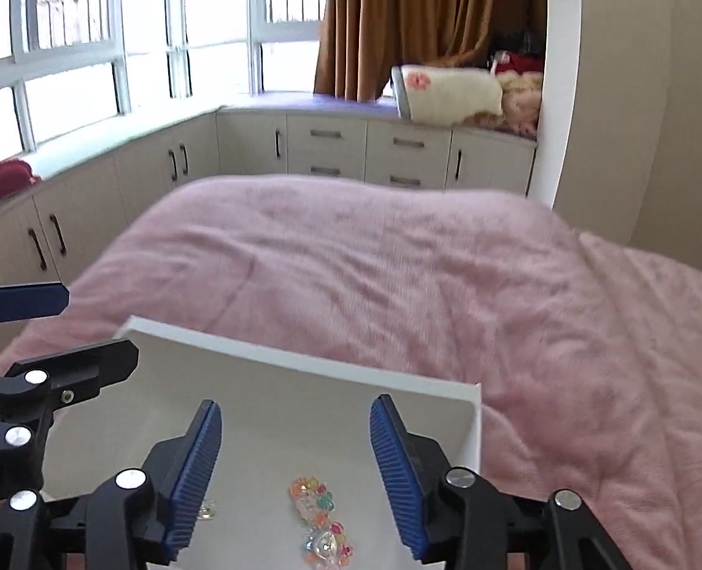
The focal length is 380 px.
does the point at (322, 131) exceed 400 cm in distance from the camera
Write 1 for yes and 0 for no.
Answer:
0
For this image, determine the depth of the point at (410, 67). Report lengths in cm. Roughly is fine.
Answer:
About 141 cm.
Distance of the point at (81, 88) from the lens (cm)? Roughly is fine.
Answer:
About 135 cm.
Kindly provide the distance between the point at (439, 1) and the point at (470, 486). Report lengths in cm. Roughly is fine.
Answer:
About 213 cm.
